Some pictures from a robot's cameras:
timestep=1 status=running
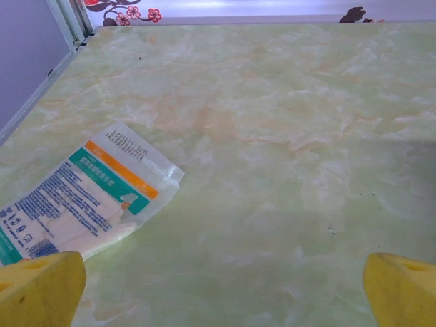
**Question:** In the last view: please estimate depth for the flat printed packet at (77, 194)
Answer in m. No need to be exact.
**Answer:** About 0.19 metres

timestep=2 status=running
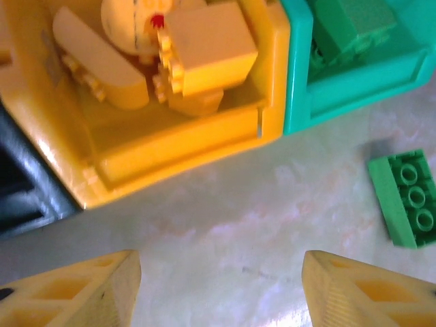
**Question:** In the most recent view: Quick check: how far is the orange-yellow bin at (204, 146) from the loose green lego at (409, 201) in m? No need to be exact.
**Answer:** About 0.15 metres

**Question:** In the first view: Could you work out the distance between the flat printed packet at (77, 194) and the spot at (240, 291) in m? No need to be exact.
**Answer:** About 0.13 metres

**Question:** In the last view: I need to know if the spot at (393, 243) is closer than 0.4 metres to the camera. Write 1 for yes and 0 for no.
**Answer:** 1

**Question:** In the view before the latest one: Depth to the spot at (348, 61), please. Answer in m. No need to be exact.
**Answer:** About 0.29 metres

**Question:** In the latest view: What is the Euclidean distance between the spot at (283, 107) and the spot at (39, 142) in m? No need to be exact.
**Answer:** About 0.12 metres

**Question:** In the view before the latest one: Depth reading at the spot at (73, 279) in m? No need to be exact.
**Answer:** About 0.09 metres

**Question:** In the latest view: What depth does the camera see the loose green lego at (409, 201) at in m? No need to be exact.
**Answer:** About 0.18 metres

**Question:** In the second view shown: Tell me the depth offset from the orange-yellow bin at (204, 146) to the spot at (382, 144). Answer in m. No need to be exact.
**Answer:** About 0.06 metres

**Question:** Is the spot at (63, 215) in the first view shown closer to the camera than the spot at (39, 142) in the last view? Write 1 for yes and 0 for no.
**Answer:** 0

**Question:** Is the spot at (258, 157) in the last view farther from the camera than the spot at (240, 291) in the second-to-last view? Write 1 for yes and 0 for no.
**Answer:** 1

